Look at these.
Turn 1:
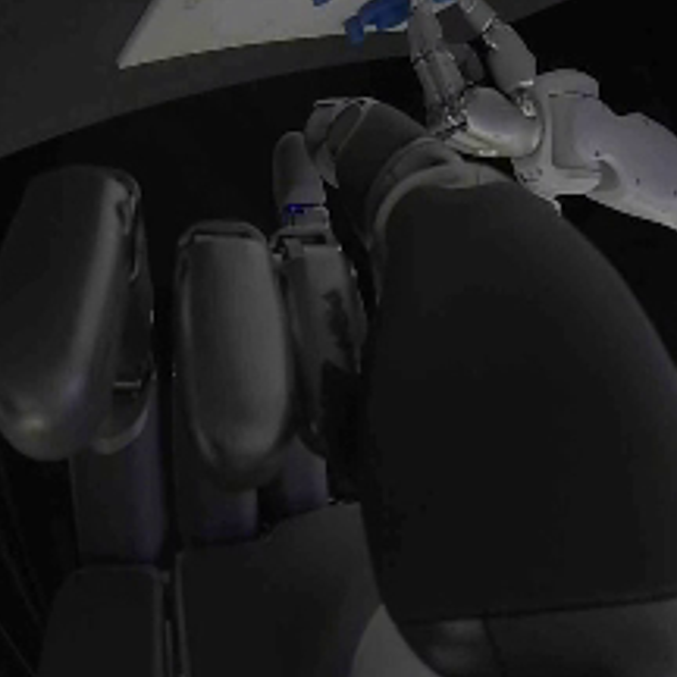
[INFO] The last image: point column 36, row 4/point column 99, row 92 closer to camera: point column 36, row 4
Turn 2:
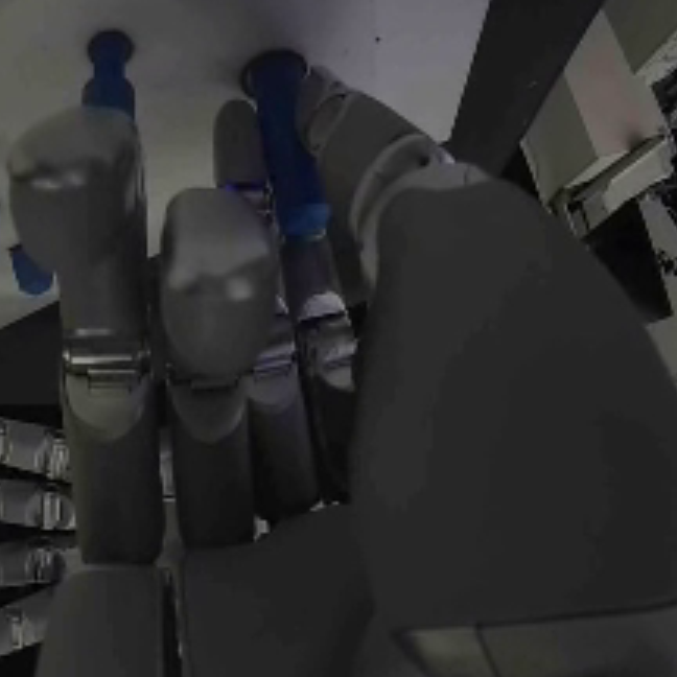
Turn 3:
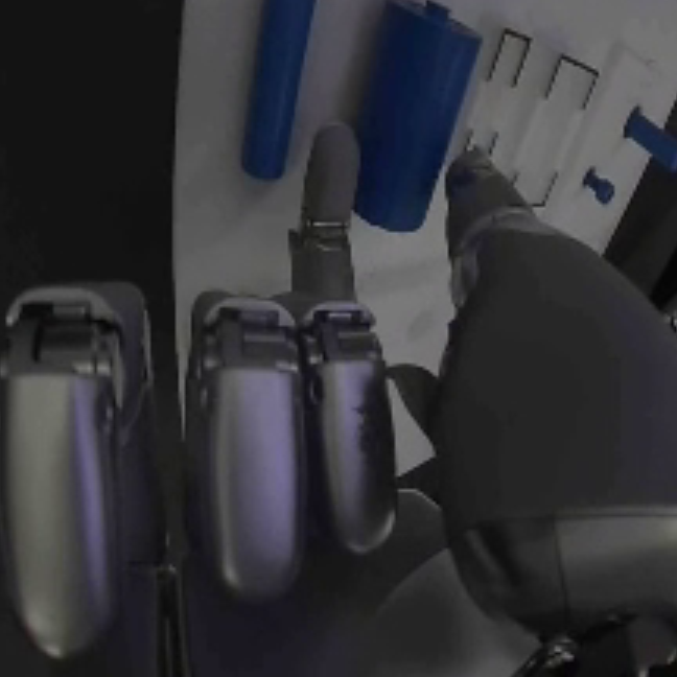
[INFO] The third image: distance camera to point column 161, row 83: 4.2 in
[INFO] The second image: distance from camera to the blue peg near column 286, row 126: 4.5 in
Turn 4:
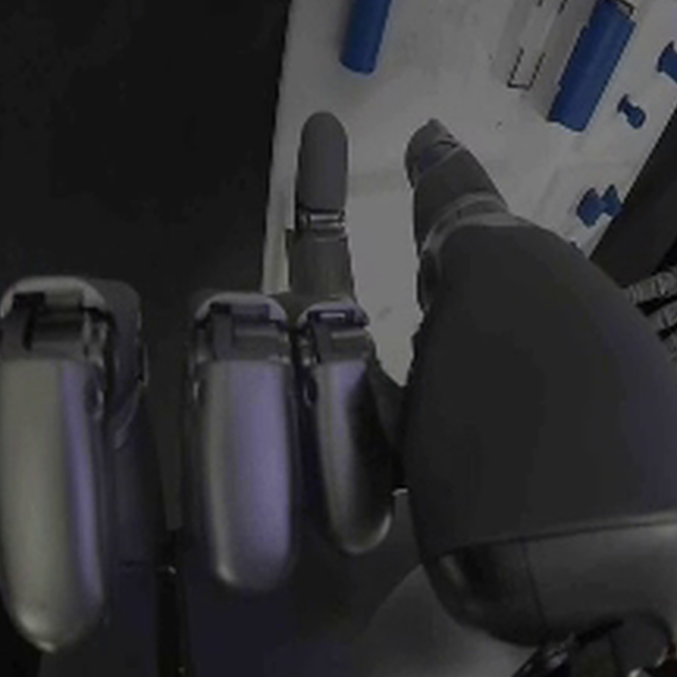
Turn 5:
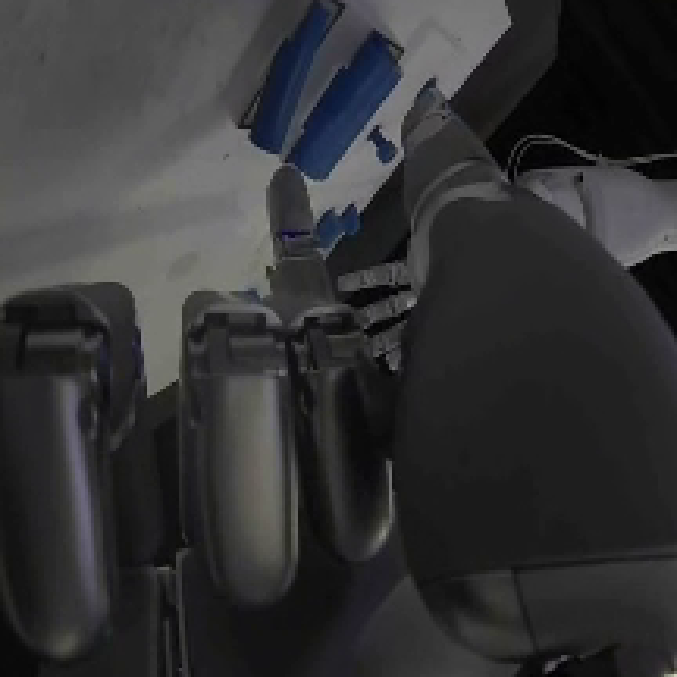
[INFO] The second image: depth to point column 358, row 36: 4.7 in
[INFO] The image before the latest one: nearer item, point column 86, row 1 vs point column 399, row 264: point column 86, row 1
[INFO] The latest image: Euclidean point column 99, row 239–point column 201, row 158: 2.1 in
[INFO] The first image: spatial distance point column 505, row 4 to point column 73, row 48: 22.0 in
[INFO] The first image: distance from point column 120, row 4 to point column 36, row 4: 2.0 in
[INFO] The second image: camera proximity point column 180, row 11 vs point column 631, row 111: point column 180, row 11
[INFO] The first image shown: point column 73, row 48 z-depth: 7.8 in
